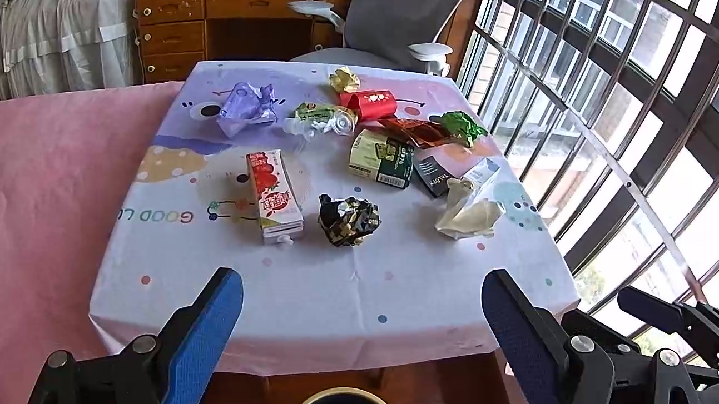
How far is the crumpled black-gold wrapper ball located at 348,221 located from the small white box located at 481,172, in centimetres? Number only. 26.3
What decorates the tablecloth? It has colorful dots and cartoon-style faces, along with some printed lettering.
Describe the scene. A table with a pale printed cloth holds small cartons and crumpled wrappers in several colors. A pink-covered surface is on the left, a wooden desk and gray chair are behind, and a barred window is on the right. Two gripper jaws with blue pads reach in from the bottom.
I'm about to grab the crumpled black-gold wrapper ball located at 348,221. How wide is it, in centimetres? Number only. 7.8
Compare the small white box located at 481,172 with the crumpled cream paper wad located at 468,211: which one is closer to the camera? crumpled cream paper wad
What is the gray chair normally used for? It is normally used for sitting, such as at a desk.
